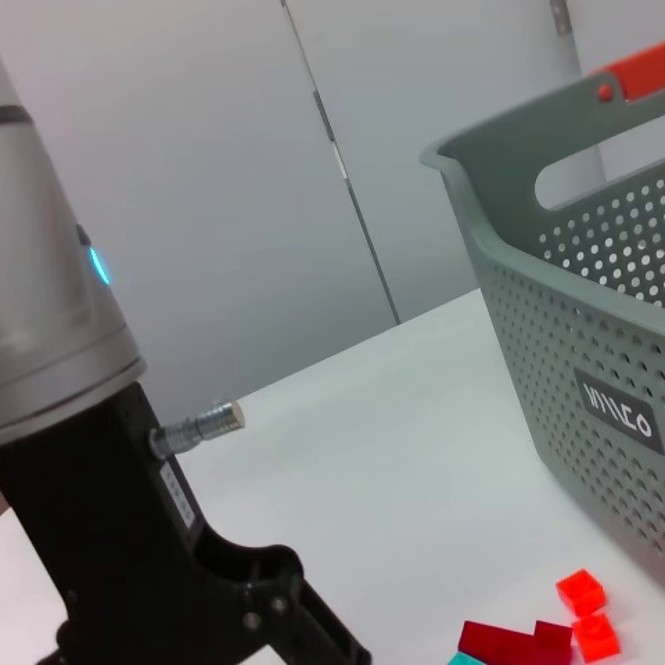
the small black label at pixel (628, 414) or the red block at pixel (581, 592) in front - The small black label.
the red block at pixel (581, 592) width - 1.7 cm.
